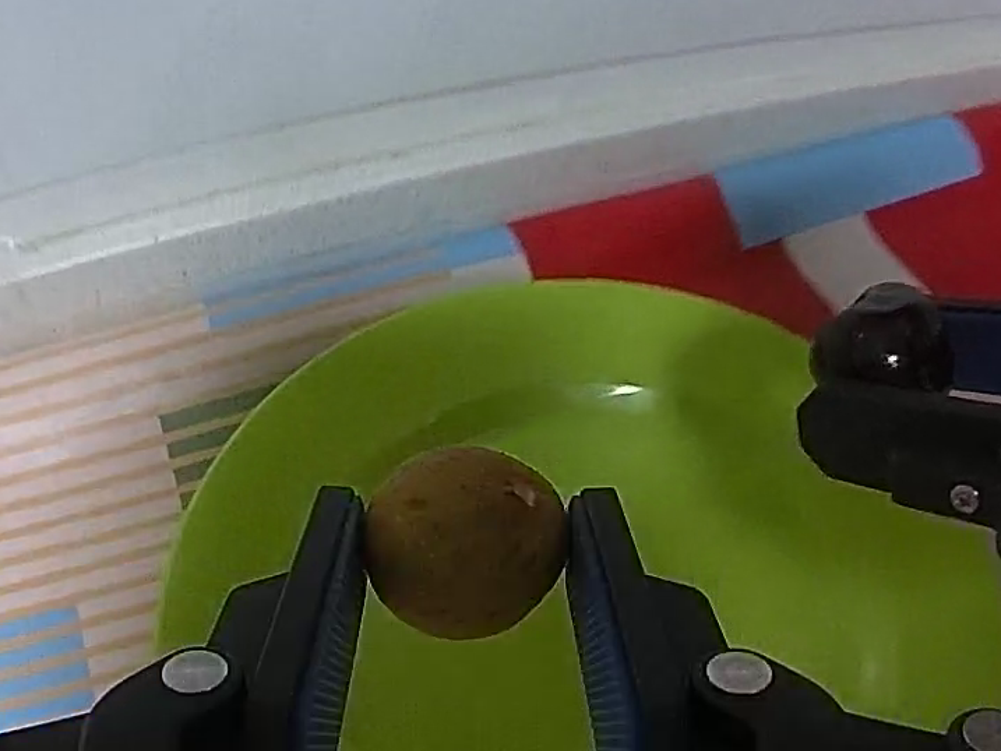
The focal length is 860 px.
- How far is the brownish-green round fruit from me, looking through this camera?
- 10.6 centimeters
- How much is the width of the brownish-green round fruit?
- 2.7 centimeters
